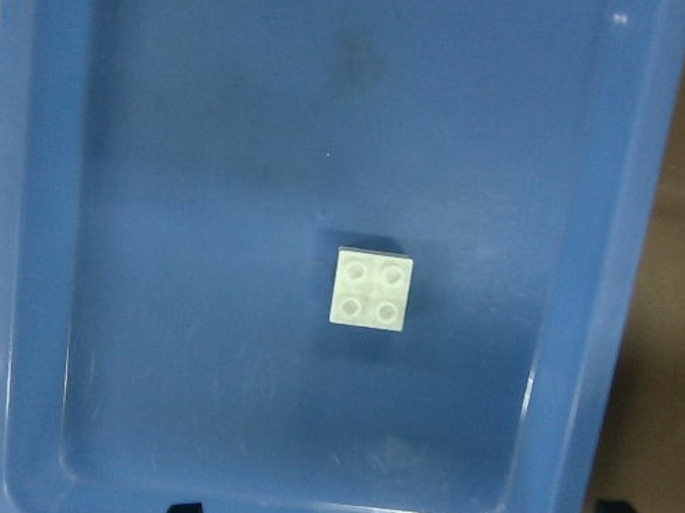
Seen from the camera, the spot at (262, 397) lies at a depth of 30 cm.
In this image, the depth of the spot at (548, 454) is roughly 29 cm.
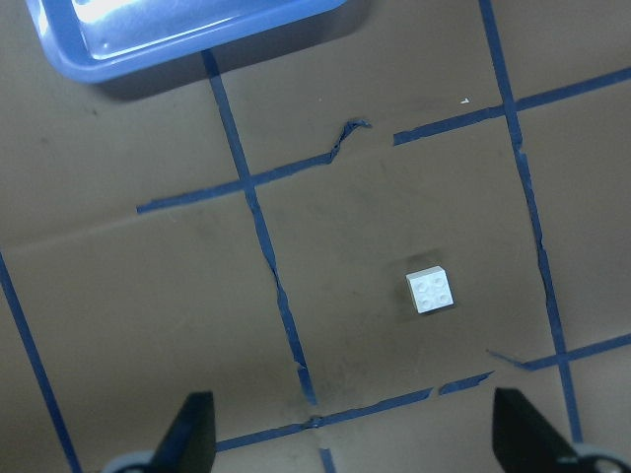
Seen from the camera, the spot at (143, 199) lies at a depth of 41 cm.
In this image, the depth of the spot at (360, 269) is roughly 42 cm.
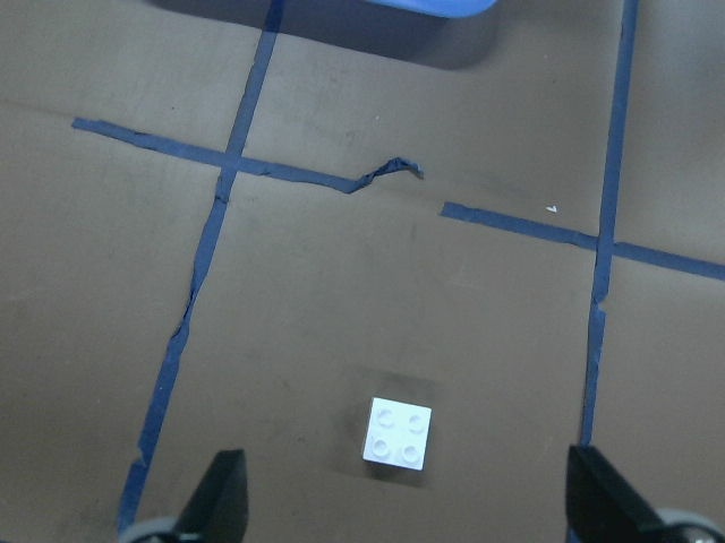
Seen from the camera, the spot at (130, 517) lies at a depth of 28 cm.
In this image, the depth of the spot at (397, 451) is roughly 28 cm.
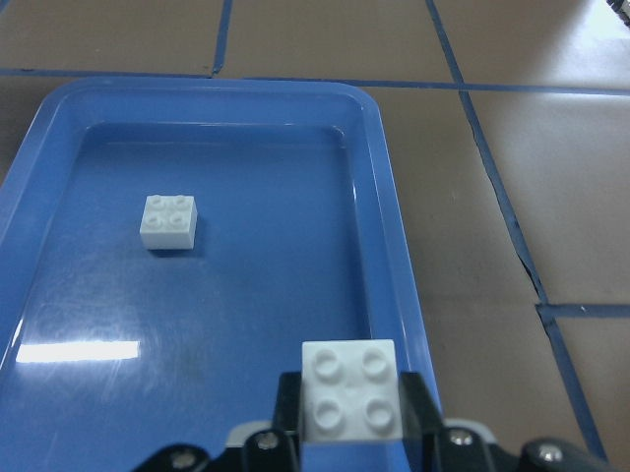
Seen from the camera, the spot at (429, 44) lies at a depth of 50 cm.
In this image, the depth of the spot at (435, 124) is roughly 42 cm.
